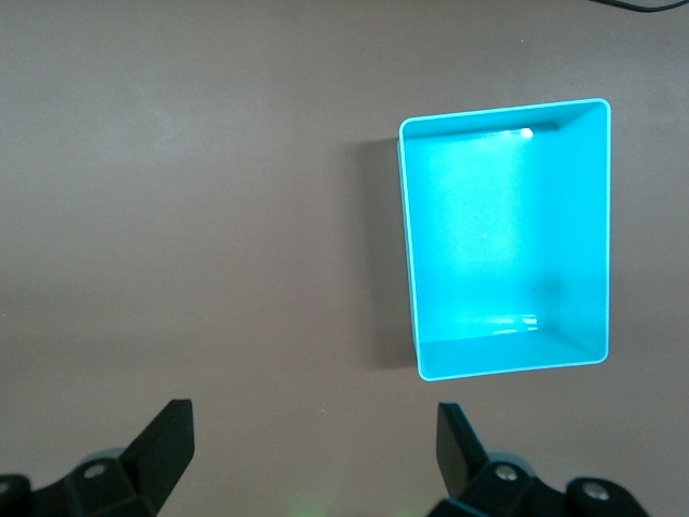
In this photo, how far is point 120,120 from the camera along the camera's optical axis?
0.57 m

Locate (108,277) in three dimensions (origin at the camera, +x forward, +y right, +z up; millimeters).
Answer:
(609, -352, -25)

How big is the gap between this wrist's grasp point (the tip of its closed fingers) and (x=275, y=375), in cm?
49.8

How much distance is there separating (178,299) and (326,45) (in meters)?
0.42

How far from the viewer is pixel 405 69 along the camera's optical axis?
0.56m

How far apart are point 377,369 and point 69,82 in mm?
594

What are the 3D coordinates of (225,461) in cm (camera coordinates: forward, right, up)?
(66.4, -19.5, -32.3)

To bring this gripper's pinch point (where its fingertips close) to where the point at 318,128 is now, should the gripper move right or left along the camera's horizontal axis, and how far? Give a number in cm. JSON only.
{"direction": "left", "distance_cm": 2.9}

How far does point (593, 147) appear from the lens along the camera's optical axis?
1.660 ft

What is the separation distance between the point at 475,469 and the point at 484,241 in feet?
1.72

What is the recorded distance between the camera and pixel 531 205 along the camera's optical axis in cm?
59.3

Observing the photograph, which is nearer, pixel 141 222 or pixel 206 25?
pixel 206 25

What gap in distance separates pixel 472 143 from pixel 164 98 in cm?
42.8

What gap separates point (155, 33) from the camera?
551 millimetres

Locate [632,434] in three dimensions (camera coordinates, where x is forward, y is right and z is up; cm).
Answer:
(65.9, 45.6, -27.8)

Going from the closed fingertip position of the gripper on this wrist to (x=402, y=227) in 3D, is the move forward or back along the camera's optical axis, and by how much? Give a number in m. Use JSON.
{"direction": "forward", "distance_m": 0.435}

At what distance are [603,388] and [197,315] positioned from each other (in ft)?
2.08

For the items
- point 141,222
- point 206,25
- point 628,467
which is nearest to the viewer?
point 206,25

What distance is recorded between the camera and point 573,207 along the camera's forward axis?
559mm

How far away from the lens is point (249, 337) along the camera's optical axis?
0.63m

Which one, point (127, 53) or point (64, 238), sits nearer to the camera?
point (127, 53)

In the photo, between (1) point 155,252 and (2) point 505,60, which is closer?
(2) point 505,60

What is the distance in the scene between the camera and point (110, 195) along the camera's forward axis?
0.59m

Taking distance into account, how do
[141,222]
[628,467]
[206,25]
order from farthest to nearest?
[628,467]
[141,222]
[206,25]

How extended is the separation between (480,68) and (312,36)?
0.756ft

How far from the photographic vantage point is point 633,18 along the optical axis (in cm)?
55.1

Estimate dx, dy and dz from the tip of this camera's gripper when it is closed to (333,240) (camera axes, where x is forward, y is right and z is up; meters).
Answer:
(0.438, -0.009, 0.088)
